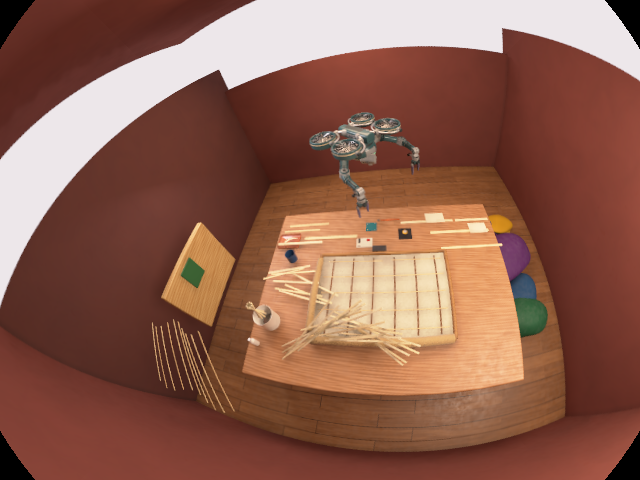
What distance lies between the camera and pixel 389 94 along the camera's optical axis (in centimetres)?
255.7

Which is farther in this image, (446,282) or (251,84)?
(251,84)

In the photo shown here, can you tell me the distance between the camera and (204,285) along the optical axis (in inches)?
69.80

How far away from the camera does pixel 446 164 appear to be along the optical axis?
325.4 cm

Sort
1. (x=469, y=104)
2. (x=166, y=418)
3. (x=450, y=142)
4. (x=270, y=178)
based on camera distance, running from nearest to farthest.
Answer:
(x=166, y=418) < (x=469, y=104) < (x=450, y=142) < (x=270, y=178)

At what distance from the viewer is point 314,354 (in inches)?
57.09

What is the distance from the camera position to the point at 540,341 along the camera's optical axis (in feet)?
4.48

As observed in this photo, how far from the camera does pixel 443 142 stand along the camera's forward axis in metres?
2.95

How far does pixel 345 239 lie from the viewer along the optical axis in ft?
6.59

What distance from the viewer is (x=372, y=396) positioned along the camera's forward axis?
1702mm

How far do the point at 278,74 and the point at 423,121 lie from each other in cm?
220.5

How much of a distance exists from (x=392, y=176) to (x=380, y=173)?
0.22 m

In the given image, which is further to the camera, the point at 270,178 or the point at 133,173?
the point at 270,178

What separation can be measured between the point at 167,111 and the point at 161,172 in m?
0.75

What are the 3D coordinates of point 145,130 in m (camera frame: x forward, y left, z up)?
(1.626, 1.798, 1.128)

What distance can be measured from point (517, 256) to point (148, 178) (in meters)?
3.93

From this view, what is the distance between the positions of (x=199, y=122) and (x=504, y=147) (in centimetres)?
448.8

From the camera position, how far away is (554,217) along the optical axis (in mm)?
1540

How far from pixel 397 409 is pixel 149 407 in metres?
2.15

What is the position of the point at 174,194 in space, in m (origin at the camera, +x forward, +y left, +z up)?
(2.102, 1.619, 0.506)

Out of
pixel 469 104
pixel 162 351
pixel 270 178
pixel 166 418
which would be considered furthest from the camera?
pixel 270 178

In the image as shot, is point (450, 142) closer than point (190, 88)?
No

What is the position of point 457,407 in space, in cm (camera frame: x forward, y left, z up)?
(137.3, -125.7, -153.1)
